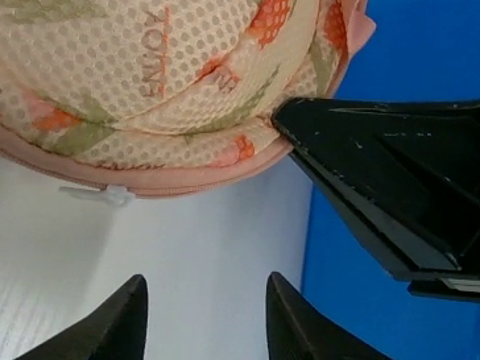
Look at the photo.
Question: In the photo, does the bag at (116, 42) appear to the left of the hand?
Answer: Yes

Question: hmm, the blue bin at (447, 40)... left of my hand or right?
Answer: Right

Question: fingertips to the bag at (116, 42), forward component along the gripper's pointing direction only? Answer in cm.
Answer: 4.1cm

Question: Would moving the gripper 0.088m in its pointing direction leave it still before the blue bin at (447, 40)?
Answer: Yes

